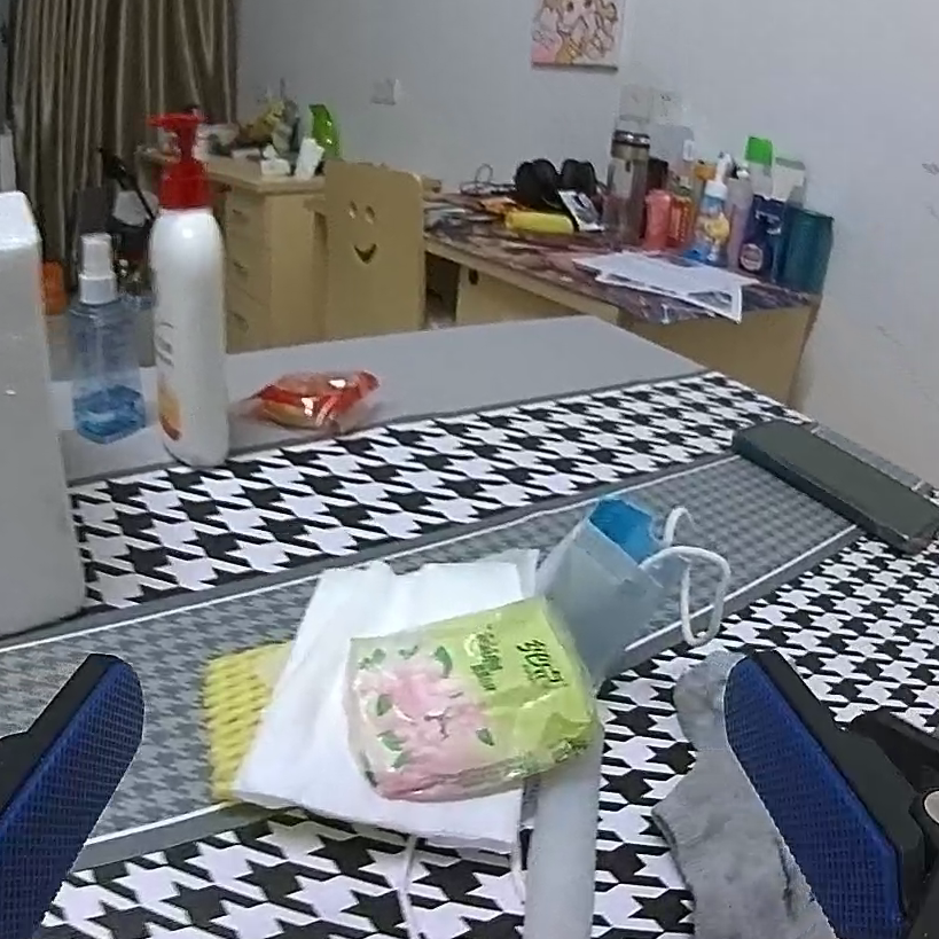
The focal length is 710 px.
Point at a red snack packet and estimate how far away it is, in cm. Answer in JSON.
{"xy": [312, 394], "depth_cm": 44.8}
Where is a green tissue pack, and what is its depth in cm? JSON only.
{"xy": [472, 704], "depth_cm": 19.8}
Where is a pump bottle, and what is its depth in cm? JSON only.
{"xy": [188, 331], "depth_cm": 35.7}
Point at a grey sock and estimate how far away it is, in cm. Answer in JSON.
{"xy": [730, 813], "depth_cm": 19.9}
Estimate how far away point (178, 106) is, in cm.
324.5
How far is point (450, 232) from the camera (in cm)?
115.6
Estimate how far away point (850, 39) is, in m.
0.922
